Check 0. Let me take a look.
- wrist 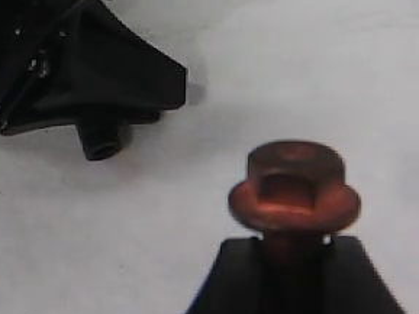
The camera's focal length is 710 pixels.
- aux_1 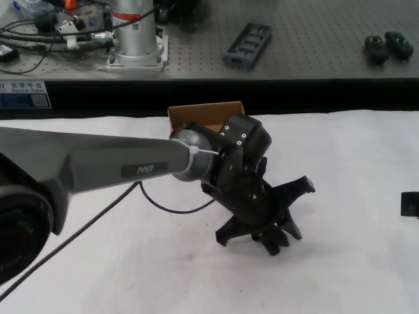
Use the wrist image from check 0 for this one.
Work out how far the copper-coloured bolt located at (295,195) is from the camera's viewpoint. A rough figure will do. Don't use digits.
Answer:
ten centimetres
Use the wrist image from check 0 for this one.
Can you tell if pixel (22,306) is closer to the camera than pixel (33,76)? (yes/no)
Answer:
no
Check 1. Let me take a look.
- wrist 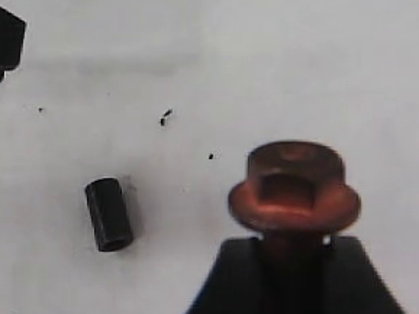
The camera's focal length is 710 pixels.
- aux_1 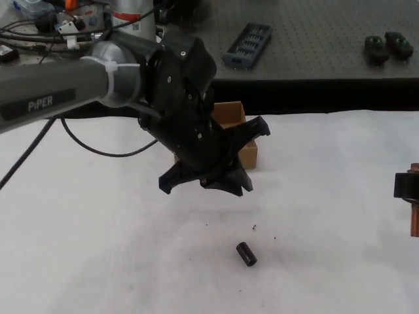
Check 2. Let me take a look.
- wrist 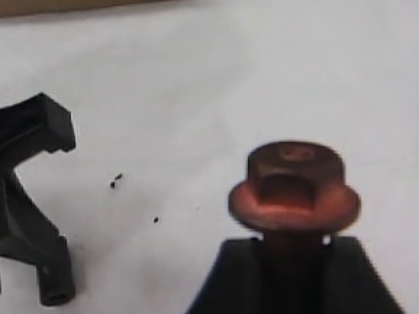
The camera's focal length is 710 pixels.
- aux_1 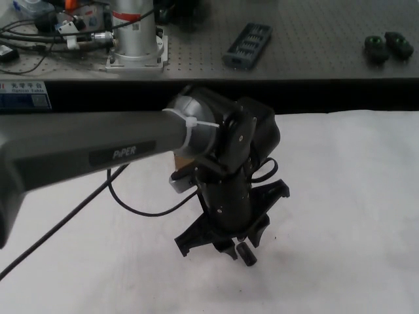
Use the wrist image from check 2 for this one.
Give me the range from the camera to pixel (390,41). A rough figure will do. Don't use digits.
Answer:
forty-three centimetres
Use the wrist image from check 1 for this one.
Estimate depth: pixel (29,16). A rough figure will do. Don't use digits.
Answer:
forty-four centimetres
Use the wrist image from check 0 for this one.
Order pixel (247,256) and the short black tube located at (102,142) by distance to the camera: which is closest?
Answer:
pixel (247,256)
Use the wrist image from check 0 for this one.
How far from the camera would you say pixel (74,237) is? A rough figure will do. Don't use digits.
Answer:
thirty-five centimetres
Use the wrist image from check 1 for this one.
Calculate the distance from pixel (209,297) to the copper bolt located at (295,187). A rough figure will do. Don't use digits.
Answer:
two centimetres
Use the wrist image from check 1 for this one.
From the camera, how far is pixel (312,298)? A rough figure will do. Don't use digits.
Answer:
ten centimetres
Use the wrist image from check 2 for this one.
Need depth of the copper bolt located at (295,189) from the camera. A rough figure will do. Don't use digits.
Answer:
ten centimetres
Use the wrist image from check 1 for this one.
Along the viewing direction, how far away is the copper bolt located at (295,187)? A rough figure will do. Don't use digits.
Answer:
ten centimetres
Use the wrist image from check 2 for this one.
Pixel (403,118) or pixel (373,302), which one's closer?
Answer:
pixel (373,302)
